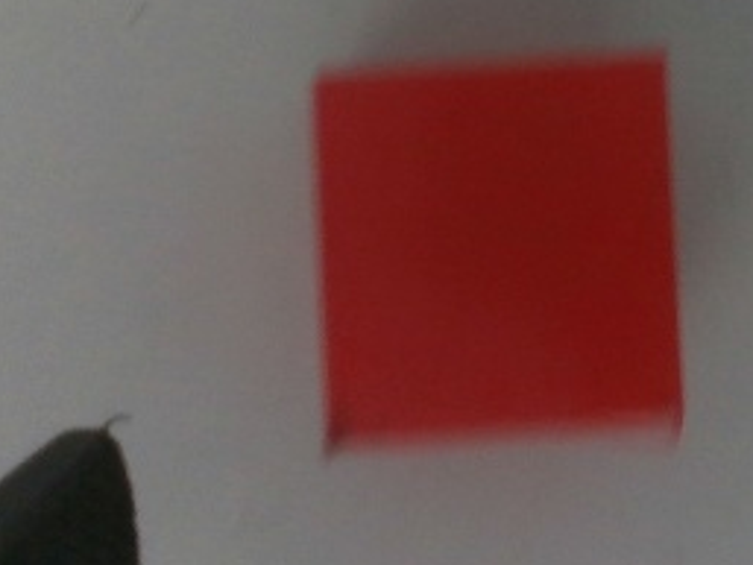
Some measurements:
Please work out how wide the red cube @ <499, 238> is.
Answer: roughly 4.7 centimeters
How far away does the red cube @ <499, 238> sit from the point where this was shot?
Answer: The red cube @ <499, 238> sits about 17.6 centimeters away.
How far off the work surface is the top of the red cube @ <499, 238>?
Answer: Its top is 5.6 centimeters up.
